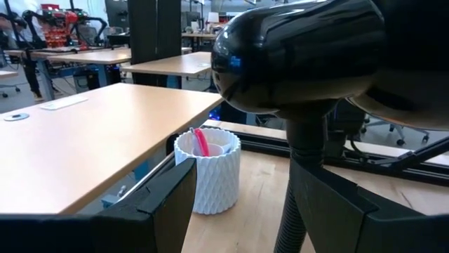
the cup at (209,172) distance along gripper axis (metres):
0.215
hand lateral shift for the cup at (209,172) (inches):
1.4 left
